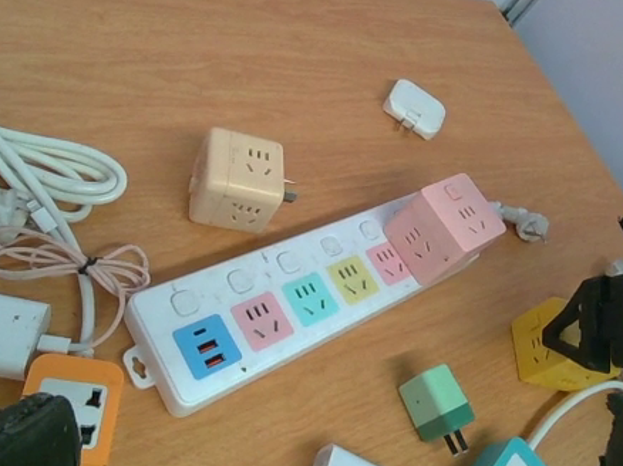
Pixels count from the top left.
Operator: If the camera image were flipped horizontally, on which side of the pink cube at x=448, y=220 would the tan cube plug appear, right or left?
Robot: right
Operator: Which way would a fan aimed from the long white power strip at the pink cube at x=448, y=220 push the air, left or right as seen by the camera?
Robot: right
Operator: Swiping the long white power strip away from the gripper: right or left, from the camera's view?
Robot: left
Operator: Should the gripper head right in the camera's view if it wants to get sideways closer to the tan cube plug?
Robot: no
